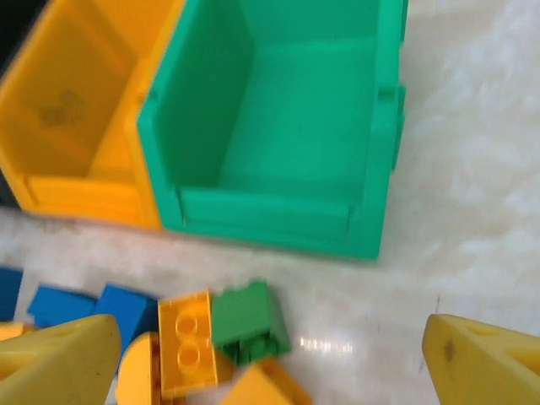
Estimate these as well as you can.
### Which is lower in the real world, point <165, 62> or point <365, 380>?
point <365, 380>

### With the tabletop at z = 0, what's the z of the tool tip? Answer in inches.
3.8

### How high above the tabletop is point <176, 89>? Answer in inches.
2.9

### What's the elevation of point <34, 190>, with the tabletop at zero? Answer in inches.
1.7

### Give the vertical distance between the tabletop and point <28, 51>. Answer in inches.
3.2

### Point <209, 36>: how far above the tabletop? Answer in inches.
2.5

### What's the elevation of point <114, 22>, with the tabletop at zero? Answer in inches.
1.7

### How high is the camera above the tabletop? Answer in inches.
7.5

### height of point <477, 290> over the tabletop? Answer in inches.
0.0

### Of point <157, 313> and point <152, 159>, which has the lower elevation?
point <157, 313>

